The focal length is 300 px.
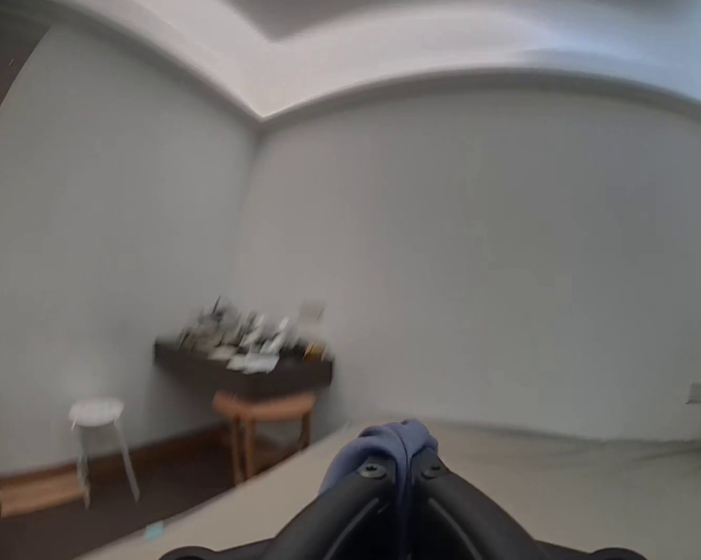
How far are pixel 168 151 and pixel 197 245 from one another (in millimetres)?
667

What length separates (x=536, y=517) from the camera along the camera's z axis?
50.3 centimetres

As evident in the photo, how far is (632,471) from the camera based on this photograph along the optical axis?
22.57 inches

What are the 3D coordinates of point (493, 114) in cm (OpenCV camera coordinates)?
(75.2, -97.7, 140.5)

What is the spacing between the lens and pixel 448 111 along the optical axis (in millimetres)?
1538

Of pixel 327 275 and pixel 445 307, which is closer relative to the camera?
pixel 445 307

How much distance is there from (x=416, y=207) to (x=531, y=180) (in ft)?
2.048

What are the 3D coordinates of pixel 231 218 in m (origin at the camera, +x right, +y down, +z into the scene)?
(-0.896, -0.473, 2.130)

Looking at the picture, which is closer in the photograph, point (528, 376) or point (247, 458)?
point (247, 458)

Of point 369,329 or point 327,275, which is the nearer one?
point 369,329

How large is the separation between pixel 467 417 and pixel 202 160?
2274 mm

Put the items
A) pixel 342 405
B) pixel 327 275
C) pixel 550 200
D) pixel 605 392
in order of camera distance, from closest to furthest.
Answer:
pixel 605 392
pixel 550 200
pixel 342 405
pixel 327 275

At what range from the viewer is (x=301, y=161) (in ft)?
6.586

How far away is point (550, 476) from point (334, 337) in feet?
4.183

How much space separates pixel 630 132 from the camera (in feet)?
3.297

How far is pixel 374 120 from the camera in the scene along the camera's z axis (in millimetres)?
1770

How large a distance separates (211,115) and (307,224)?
44.68 inches

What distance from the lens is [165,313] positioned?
1.684m

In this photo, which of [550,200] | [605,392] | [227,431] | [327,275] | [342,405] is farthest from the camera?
[227,431]

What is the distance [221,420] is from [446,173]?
2.275m

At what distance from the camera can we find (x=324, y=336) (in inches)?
66.83

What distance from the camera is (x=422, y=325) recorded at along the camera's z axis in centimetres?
143.0

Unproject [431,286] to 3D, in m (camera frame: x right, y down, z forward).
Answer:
(0.401, 0.026, 1.438)
